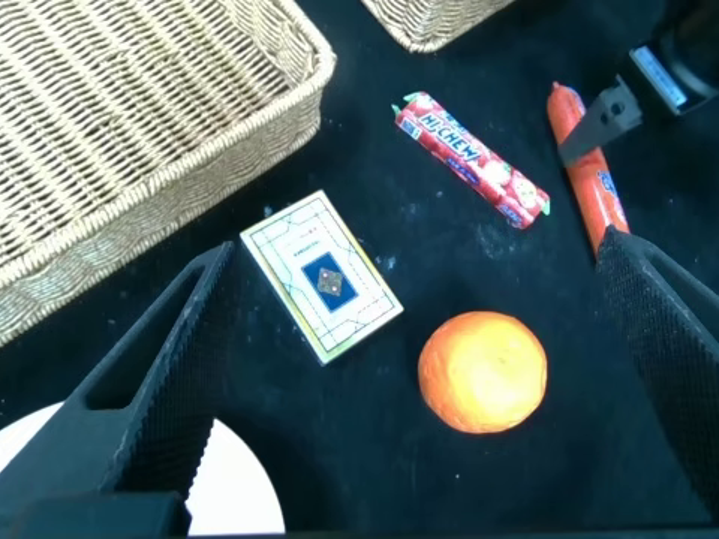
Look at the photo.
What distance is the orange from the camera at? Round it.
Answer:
0.25 m or so.
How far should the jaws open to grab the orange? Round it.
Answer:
The orange: about 0.07 m.
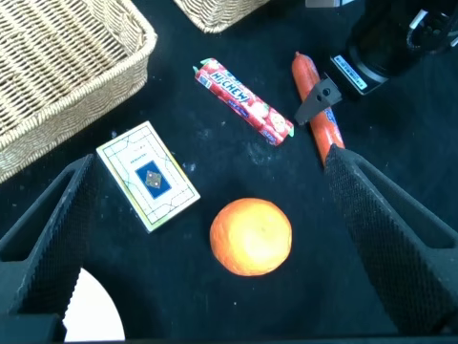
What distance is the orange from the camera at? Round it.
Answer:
0.25 m or so.
